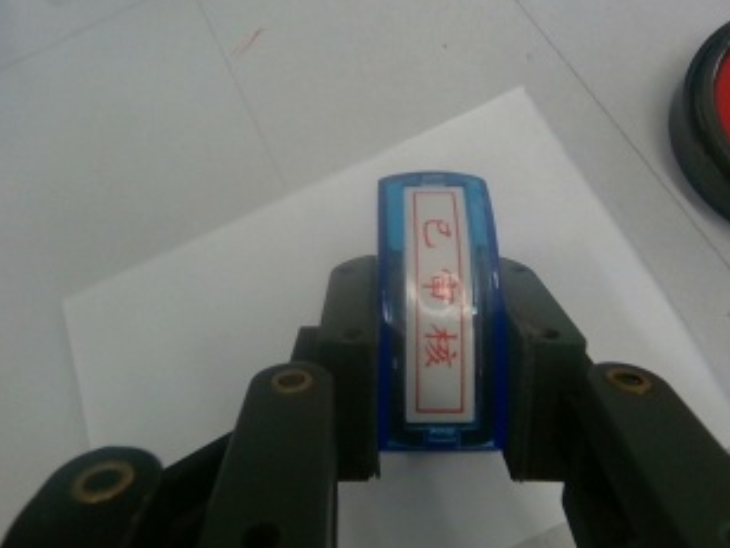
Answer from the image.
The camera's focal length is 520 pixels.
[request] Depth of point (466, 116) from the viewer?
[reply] Close to 15.0 cm.
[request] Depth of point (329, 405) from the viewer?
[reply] Close to 6.6 cm.
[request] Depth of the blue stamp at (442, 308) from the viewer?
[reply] Close to 8.7 cm.
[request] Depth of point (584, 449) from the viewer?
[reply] Close to 7.0 cm.
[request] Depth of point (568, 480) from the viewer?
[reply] Close to 7.6 cm.
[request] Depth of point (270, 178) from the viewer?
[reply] Close to 15.5 cm.
